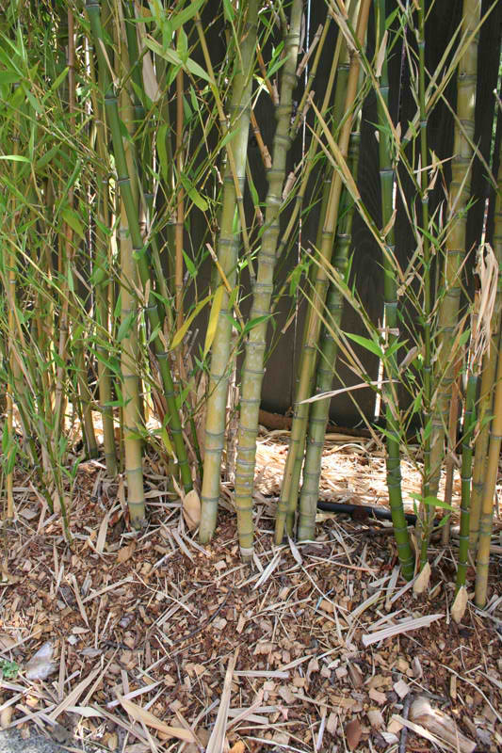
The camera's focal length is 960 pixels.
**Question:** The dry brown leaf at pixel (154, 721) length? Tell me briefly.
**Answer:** About 0.16 m.

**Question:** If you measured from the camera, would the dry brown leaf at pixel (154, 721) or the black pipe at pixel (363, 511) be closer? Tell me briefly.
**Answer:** The nearer one is the dry brown leaf.

